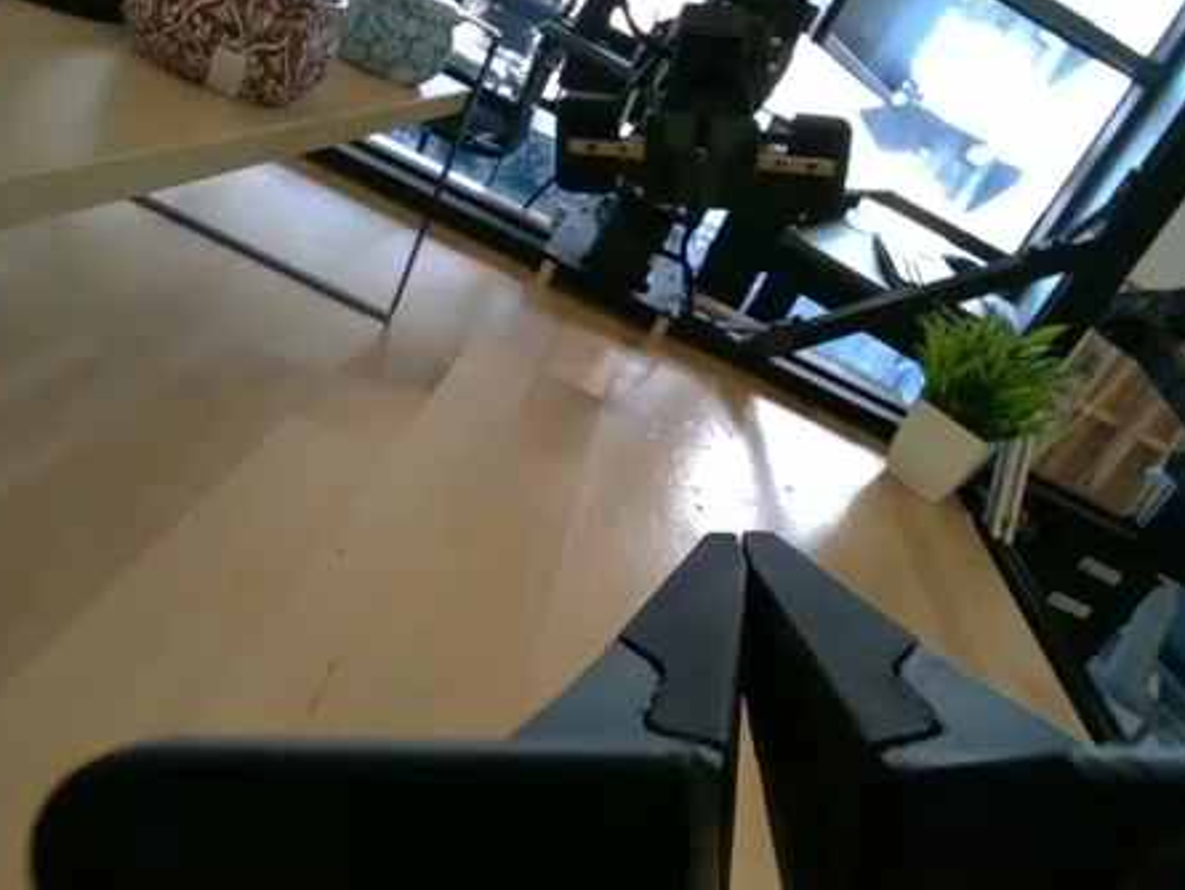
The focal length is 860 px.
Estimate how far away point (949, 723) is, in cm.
6.0
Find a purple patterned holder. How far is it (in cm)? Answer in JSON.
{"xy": [235, 11], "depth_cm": 24.6}
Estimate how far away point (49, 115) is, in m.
0.194
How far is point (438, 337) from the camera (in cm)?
54.6
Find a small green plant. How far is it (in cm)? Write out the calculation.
Location: (999, 374)
Endpoints: (926, 380), (1070, 370)
Size in the image = sqrt((1070 - 926)^2 + (380 - 370)^2) = 144 px
Real size ≈ 11.2 cm
Depth = focal length * real size / size in the image = 860 * 11.2 / 144 = 66.9 cm
